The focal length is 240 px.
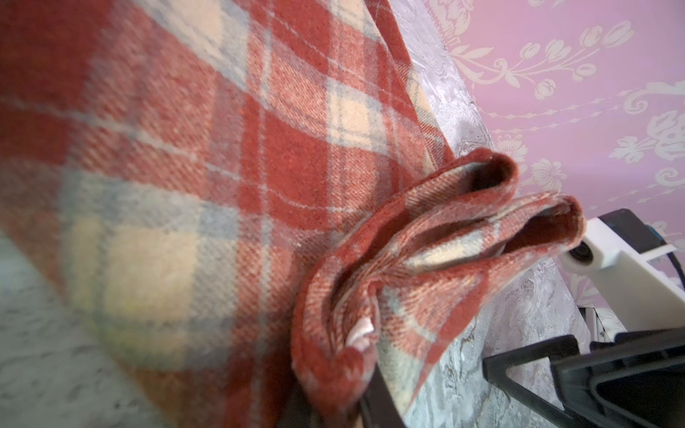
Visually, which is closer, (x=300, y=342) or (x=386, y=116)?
(x=300, y=342)

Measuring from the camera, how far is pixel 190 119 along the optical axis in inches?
3.15

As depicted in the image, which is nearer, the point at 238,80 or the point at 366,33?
the point at 238,80

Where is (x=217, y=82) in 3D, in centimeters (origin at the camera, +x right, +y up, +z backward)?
(-4.7, 4.6, -9.1)

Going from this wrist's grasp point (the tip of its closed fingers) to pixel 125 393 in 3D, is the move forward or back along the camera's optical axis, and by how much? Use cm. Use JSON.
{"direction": "back", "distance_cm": 1.9}

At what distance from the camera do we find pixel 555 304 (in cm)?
32.2

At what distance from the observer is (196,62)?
0.283 feet

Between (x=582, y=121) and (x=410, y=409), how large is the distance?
0.422m

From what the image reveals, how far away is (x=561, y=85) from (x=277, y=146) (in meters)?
0.426

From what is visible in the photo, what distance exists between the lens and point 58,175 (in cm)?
6.0

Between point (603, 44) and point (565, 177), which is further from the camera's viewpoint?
point (565, 177)

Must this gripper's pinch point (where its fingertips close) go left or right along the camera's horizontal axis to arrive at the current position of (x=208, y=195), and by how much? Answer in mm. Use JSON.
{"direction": "left", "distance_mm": 44}

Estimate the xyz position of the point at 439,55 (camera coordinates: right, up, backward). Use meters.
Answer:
(0.130, 0.189, -0.313)

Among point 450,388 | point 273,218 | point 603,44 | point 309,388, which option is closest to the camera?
point 309,388

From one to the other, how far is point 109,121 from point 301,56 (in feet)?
0.319

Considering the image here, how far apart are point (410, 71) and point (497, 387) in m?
0.257

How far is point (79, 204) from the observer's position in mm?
62

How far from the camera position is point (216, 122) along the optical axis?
0.287ft

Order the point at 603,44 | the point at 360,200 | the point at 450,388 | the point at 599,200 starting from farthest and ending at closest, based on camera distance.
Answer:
the point at 599,200
the point at 603,44
the point at 450,388
the point at 360,200

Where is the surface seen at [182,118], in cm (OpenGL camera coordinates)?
(-5.1, 2.8, -7.8)

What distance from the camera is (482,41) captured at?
0.364m

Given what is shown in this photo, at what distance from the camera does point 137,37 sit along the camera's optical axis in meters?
0.074

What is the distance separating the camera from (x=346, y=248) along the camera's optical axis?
110 mm

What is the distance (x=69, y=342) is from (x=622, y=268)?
0.308 m

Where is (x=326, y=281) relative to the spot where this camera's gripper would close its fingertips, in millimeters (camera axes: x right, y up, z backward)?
(-6, 22, -6)

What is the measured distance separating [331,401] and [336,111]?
0.429 ft

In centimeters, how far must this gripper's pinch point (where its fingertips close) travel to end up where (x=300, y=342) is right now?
2.0
